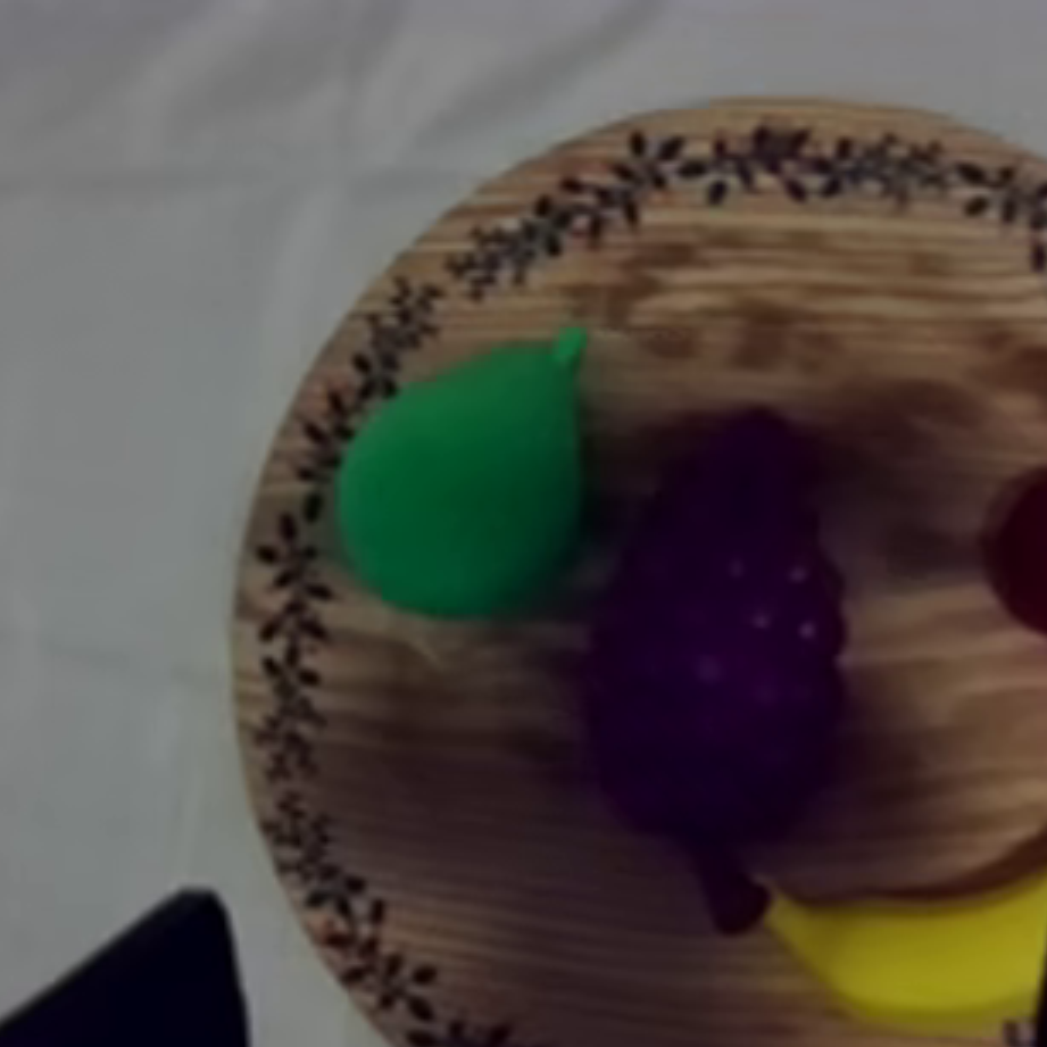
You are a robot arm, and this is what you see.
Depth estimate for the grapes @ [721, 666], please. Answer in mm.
311 mm

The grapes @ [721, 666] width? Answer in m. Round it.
0.06 m

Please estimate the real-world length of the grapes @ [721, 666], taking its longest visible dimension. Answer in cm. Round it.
12 cm

